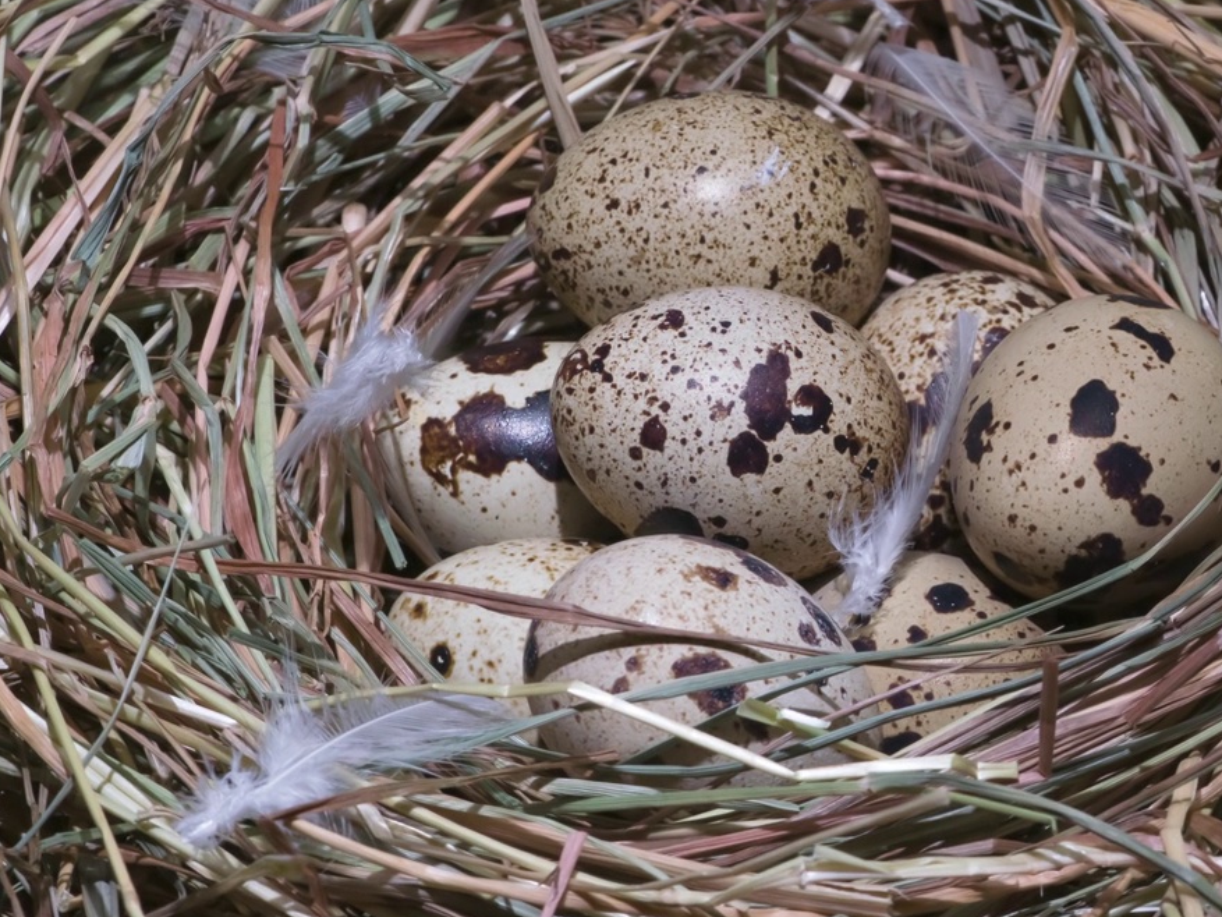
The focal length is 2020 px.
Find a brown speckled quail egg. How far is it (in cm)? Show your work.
Position in the image: (714, 209)
Edges: (531, 209), (885, 205)
Span in the image = sqrt((885 - 531)**2 + (209 - 205)**2) = 354 px
True span ~ 3.4 cm
Depth = focal length * true span / span in the image = 2020 * 3.4 / 354 = 19.4 cm
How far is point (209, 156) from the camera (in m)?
0.200
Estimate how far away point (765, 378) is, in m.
0.178
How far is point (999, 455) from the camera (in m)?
0.181
